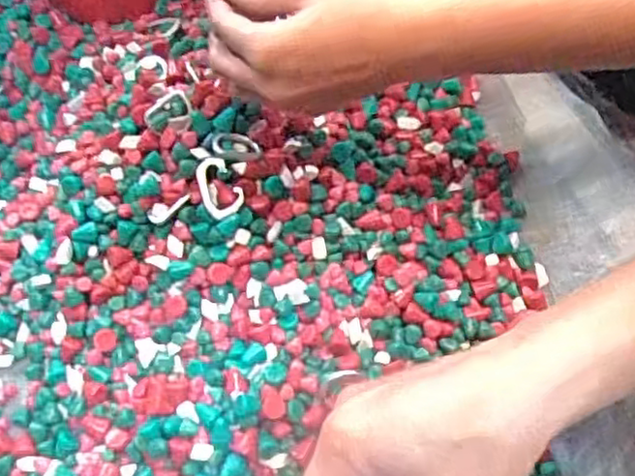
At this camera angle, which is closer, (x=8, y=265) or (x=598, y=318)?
(x=598, y=318)

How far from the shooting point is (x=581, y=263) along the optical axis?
0.465 meters

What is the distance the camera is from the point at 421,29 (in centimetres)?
33.9

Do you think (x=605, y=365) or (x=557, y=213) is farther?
(x=557, y=213)

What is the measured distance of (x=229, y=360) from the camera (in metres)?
0.422

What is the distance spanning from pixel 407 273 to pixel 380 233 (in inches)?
1.23

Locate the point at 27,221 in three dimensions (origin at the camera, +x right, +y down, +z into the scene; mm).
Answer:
(-197, -12, 449)

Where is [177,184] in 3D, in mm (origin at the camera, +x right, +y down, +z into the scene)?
(-94, -36, 444)

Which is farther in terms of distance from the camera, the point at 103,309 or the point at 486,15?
the point at 103,309

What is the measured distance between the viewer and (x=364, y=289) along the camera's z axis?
17.34 inches

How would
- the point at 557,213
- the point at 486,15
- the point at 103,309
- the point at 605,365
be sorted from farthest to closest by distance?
the point at 557,213 → the point at 103,309 → the point at 486,15 → the point at 605,365

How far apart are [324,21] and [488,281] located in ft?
0.700

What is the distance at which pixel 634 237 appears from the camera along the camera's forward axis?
47.5 centimetres

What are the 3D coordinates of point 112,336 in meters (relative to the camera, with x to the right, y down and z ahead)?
(-0.130, 0.062, 0.419)

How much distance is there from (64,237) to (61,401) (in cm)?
10.5

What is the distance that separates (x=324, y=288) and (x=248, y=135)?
0.114 meters

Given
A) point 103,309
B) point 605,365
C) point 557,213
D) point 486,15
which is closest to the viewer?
point 605,365

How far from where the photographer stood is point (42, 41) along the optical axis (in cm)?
54.7

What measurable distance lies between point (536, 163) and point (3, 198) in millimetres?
393

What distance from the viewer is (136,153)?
44.3 centimetres

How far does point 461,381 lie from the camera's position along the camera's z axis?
0.801ft

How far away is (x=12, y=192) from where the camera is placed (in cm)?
47.0

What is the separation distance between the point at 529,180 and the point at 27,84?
0.401 m
